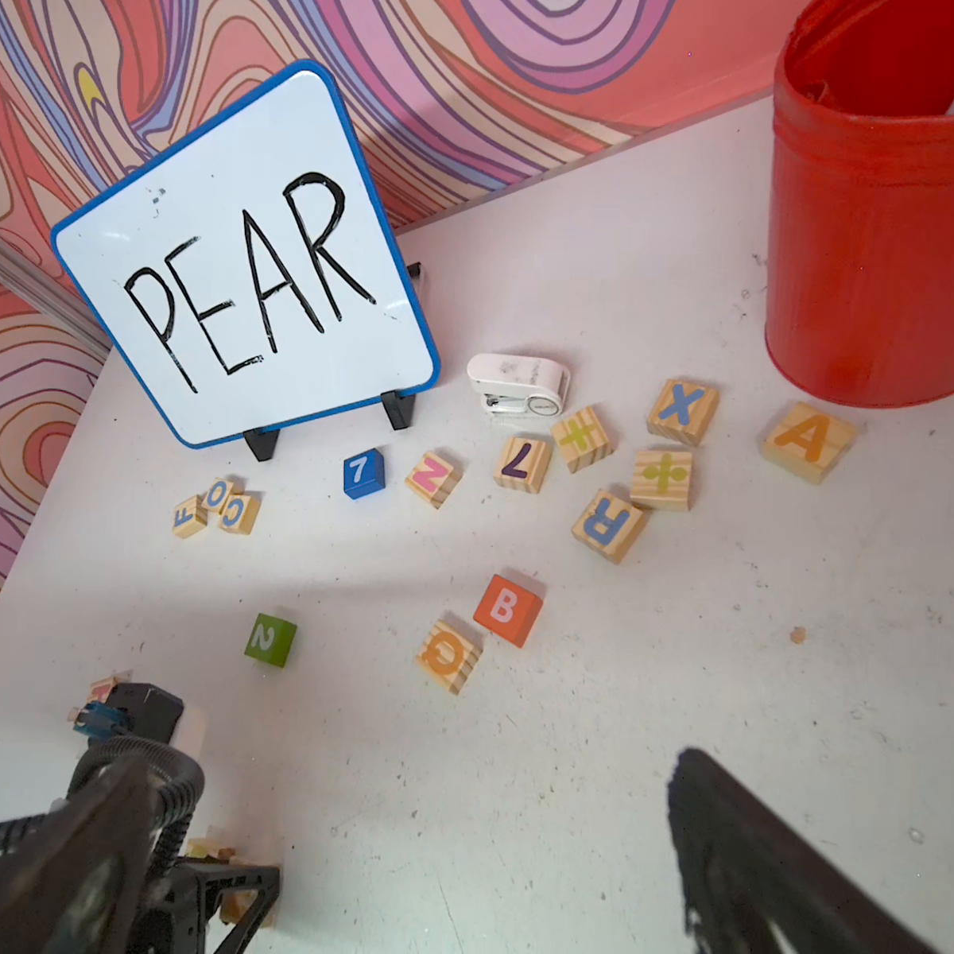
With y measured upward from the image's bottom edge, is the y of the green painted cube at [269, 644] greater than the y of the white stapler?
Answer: no
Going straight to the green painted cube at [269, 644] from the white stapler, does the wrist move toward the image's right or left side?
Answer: left
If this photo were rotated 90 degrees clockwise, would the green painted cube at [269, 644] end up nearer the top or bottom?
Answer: top
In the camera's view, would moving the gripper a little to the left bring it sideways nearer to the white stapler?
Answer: no
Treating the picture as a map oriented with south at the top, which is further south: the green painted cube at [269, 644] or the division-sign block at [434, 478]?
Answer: the division-sign block
